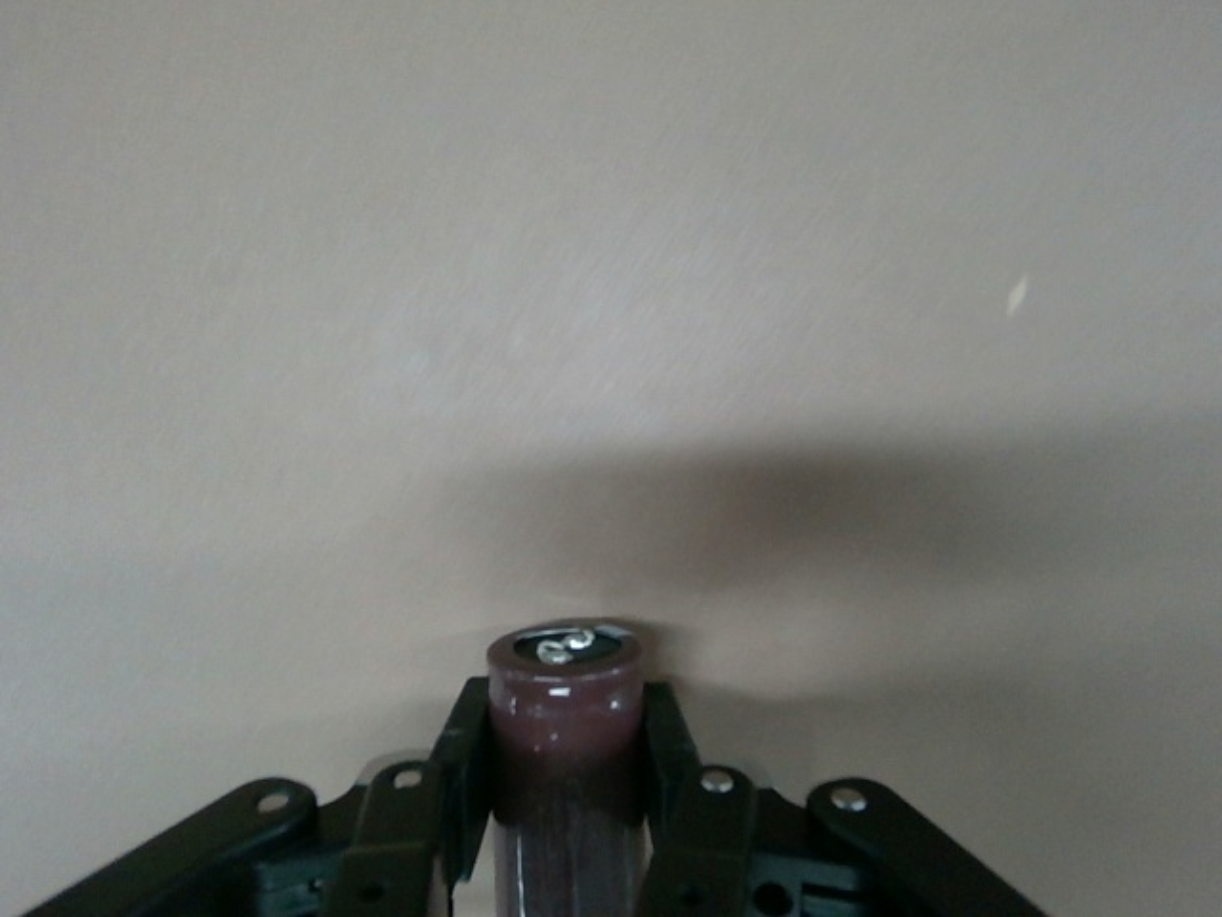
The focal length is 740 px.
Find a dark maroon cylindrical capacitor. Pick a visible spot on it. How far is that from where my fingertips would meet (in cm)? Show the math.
Where the fingertips would meet: at (570, 746), depth ≈ 16.4 cm
Dark maroon cylindrical capacitor: at (566, 682), depth ≈ 12.8 cm
Ahead = object depth − fingertip depth = 12.8 − 16.4 = -3.6 cm
Right of the fingertips ≈ 0.2 cm
Down from the fingertips ≈ -2.5 cm
Distance = √(ahead² + right² + down²) = √((-3.6)² + 0.2² + (-2.5)²) = 4.4 cm
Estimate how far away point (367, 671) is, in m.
0.172
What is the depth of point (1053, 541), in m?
0.149
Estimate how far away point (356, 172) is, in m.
0.164
